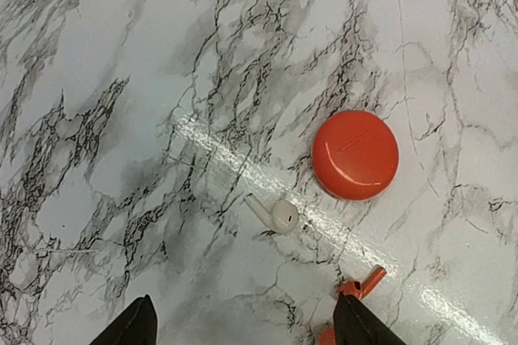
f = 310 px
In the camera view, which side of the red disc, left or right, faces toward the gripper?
Left.
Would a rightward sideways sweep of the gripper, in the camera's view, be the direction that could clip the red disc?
Yes.
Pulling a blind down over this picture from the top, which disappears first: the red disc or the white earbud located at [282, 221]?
The red disc.
